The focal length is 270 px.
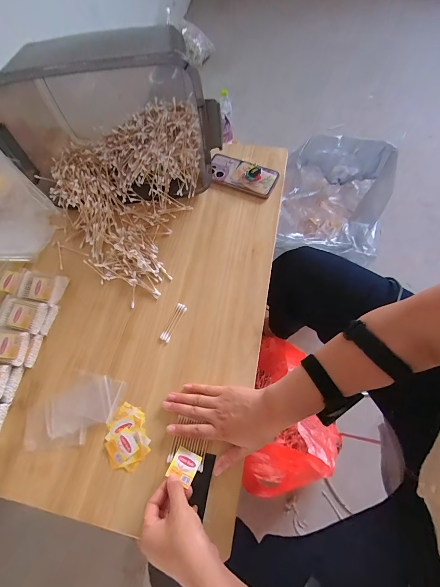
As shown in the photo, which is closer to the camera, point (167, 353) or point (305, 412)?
point (305, 412)

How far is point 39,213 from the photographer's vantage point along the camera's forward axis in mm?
608

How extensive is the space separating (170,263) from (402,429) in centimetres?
49.0

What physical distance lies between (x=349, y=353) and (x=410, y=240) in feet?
3.947

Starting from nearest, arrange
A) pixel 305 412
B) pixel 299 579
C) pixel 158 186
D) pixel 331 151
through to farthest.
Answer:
pixel 305 412
pixel 299 579
pixel 158 186
pixel 331 151

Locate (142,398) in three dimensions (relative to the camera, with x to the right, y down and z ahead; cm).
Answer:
(-12.8, 17.4, 45.5)

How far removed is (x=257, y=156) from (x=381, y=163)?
67.6cm

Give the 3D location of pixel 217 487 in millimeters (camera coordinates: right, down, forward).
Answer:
(-4, 286, 404)

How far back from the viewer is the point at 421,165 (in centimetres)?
109.0

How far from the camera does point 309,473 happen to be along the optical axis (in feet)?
1.996

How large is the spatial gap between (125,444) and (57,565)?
2.757 feet

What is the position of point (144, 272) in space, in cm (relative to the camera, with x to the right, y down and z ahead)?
(-14.8, -4.2, 53.4)

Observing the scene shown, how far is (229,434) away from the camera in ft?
1.323

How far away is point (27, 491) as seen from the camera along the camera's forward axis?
0.408 metres

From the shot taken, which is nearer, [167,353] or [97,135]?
[167,353]

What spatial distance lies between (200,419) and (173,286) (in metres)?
0.241

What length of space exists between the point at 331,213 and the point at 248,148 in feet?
1.938

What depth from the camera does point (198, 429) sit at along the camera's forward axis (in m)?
0.414

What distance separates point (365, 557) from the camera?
0.398m

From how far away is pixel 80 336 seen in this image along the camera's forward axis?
49.7 centimetres

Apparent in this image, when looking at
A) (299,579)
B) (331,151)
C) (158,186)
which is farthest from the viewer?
(331,151)

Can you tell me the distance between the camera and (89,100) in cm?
62.3

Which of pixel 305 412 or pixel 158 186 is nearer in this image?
pixel 305 412
